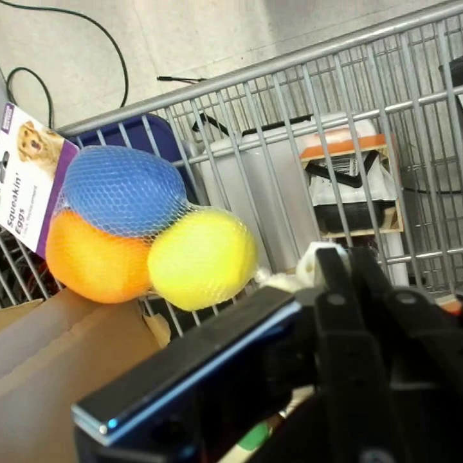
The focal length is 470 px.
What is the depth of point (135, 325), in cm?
39.5
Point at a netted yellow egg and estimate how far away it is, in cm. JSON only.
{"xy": [204, 251], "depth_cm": 30.5}
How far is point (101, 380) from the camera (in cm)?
36.5
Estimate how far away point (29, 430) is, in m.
0.322
